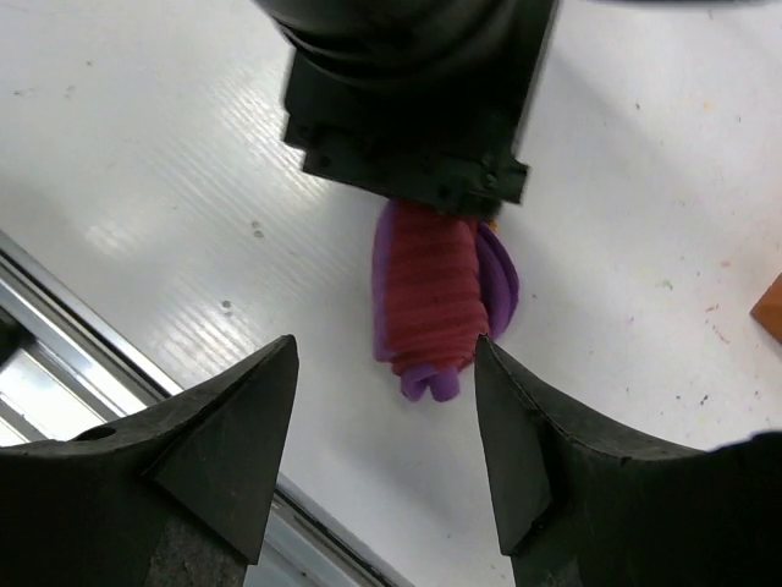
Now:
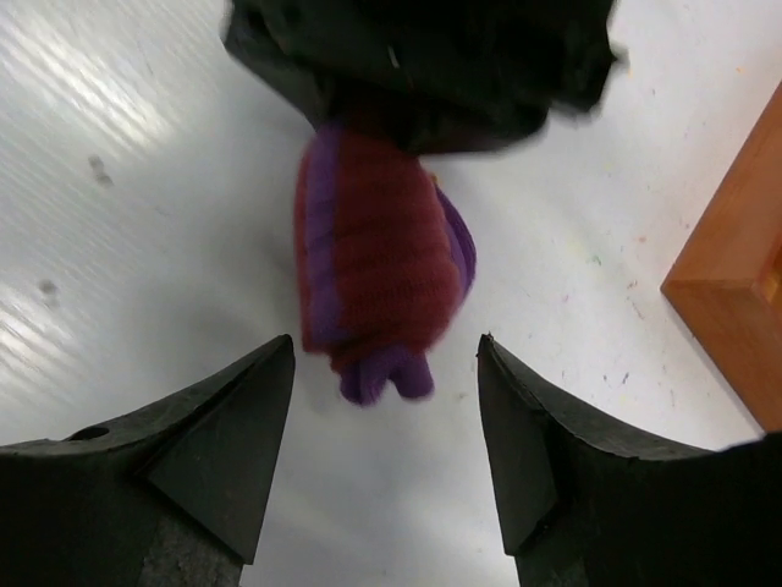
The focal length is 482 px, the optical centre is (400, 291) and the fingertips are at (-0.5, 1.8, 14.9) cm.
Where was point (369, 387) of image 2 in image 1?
[410, 391]
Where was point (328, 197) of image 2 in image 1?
[385, 258]
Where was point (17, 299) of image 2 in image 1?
[209, 308]
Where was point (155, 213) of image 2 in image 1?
[289, 256]
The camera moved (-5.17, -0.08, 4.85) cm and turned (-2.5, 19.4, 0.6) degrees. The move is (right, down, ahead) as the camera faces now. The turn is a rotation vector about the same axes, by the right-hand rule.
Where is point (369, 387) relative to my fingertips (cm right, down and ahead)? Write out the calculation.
Match in image 1: (410, 391)
Lens distortion: small
Corrected for the turn = (410, 391) rotated by (2.5, -19.4, -0.6) degrees = (243, 374)
Shift in x = 243 - 369 = -126 px
Pixels from centre = 243 - 400 = -157 px
Depth = (focal length * move right - pixels from centre * move ahead) / shift = (482 * (-5.17) - (-157) * 4.85) / (-126) = (-2491.94 - (-761.45)) / (-126) = -1730.49 / (-126) = 13.7 cm
Right of the camera = (x - centre x) * depth / focal length = (369 - 400) * 13.7 / 482 = -0.9 cm
Down from the camera = (y - centre y) * depth / focal length = (387 - 291) * 13.7 / 482 = 2.7 cm
From the fingertips = (right, down, depth) - fingertips = (-0.9, 2.7, 13.7) - (-0.5, 1.8, 14.9) = (-0.4, 0.9, -1.2) cm
Between the fingers? yes
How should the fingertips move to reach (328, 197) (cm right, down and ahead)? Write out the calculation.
Match in image 1: (385, 258)
Lens distortion: small
Corrected for the turn = (385, 258) rotated by (2.5, -19.4, -0.6) degrees = (212, 235)
Shift in x = 212 - 328 = -116 px
Pixels from centre = 212 - 400 = -188 px
Depth = (focal length * move right - pixels from centre * move ahead) / shift = (482 * (-5.17) - (-188) * 4.85) / (-116) = (-2491.94 - (-911.8)) / (-116) = -1580.14 / (-116) = 13.6 cm
Right of the camera = (x - centre x) * depth / focal length = (328 - 400) * 13.6 / 482 = -2.0 cm
Down from the camera = (y - centre y) * depth / focal length = (197 - 291) * 13.6 / 482 = -2.7 cm
From the fingertips = (right, down, depth) - fingertips = (-2.0, -2.7, 13.6) - (-0.5, 1.8, 14.9) = (-1.5, -4.5, -1.3) cm
Between the fingers? no
